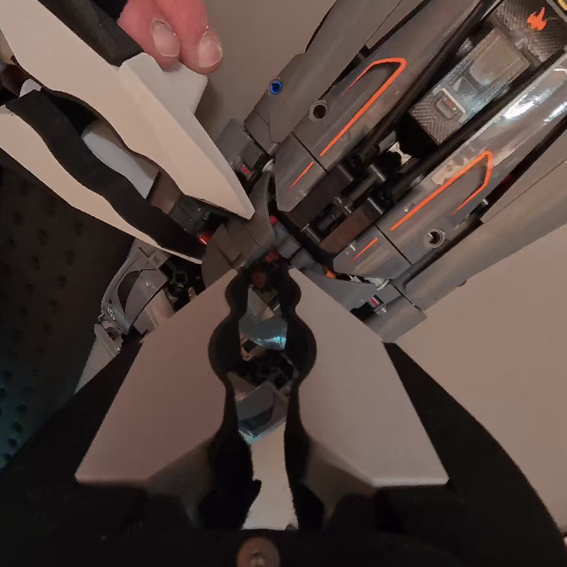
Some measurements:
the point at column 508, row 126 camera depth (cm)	12.2
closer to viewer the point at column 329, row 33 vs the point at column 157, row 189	point at column 329, row 33
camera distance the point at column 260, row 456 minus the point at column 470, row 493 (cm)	20.5
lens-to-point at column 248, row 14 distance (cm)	20.0
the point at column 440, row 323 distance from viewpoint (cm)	21.3
